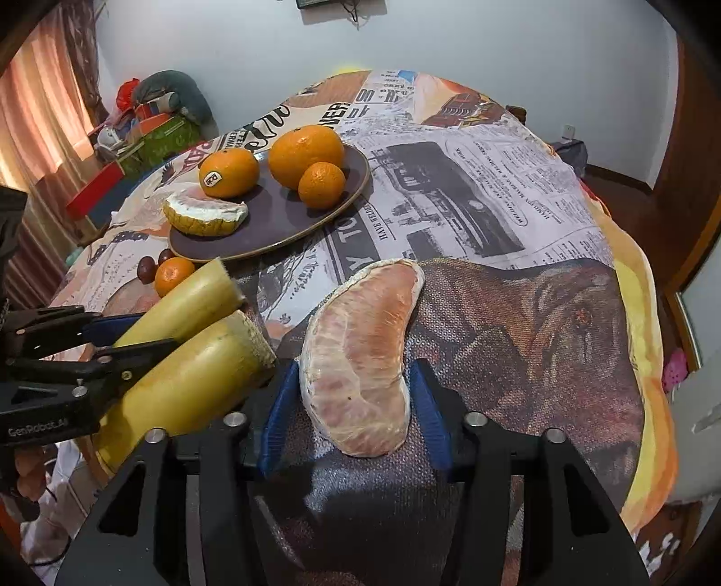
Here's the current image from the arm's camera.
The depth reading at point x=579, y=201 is 20 centimeters.
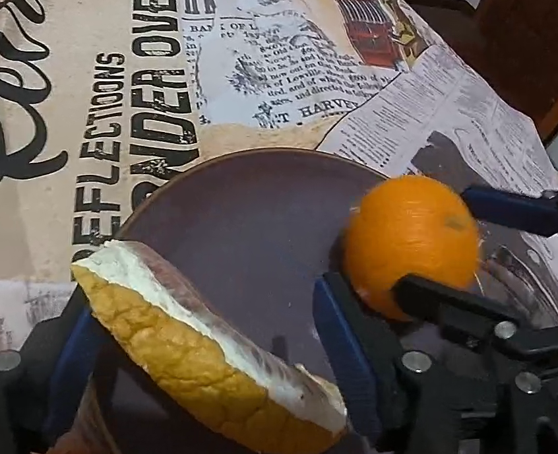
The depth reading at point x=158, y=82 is 27 centimeters.
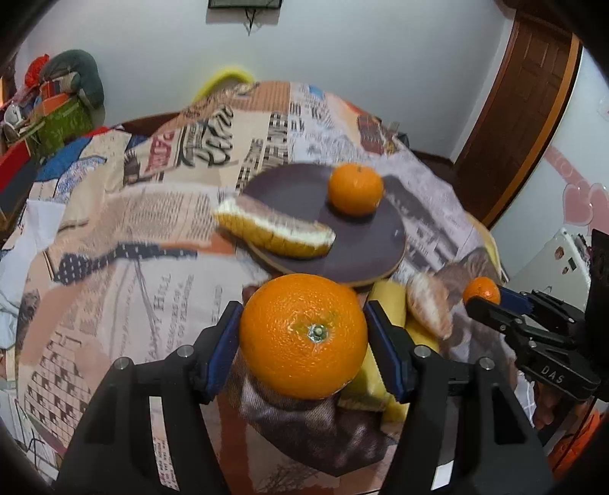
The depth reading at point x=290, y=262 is 21 centimeters.
